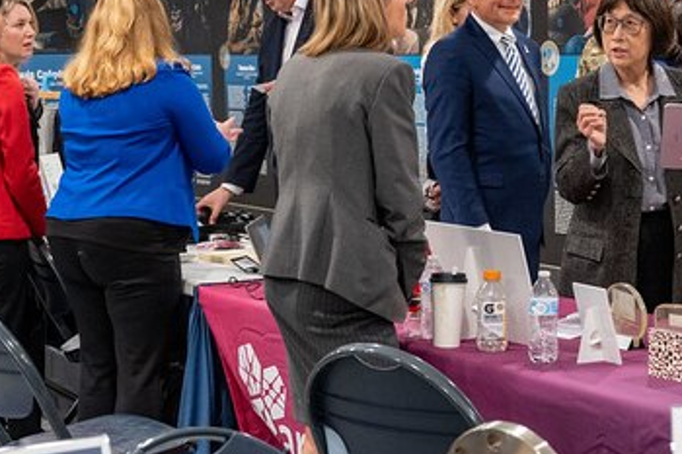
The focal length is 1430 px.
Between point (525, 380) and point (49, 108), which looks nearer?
point (525, 380)

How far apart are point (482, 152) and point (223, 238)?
116 centimetres

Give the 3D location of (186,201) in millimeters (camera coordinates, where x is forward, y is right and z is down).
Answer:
(3785, -406, -66)

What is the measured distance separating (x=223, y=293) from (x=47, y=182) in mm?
1225

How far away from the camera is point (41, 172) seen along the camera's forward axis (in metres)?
4.78

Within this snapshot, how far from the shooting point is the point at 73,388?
14.5 feet

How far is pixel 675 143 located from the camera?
10.9 ft

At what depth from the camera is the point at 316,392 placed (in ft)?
7.83

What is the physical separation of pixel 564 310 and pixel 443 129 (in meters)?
0.87

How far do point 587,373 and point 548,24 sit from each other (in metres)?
5.67

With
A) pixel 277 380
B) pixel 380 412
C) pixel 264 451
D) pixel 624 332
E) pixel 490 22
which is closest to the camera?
pixel 264 451

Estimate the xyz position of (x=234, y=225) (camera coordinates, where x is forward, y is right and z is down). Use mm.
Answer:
(5073, -373, -6)

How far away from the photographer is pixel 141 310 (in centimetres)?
376

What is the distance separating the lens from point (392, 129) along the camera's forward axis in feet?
9.29

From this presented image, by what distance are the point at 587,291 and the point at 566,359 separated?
171 millimetres

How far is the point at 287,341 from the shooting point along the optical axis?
309cm

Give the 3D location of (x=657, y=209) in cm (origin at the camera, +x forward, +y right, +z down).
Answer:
(357, 79, -4)

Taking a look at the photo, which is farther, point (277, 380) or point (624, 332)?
point (277, 380)

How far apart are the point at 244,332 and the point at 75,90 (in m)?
0.75

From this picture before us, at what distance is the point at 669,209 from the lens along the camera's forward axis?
3.58 m

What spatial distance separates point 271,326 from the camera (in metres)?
3.46

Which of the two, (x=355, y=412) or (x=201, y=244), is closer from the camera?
(x=355, y=412)

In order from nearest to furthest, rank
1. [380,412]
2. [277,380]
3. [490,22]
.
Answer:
[380,412] → [277,380] → [490,22]
